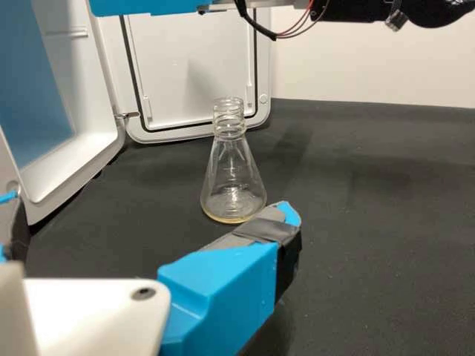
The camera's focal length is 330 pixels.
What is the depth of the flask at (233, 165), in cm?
35.6
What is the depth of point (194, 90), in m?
0.565
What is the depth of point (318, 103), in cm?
75.3
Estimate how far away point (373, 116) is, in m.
0.659
